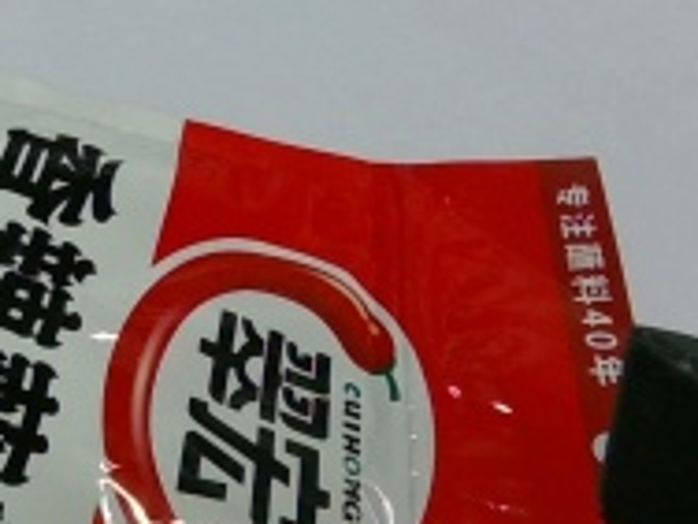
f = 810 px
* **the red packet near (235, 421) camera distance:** 14.9 cm.
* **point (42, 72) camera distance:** 19.6 cm.
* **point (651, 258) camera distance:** 23.6 cm.
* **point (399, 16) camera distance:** 26.6 cm.
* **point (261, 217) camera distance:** 18.6 cm.
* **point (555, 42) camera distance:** 28.8 cm.
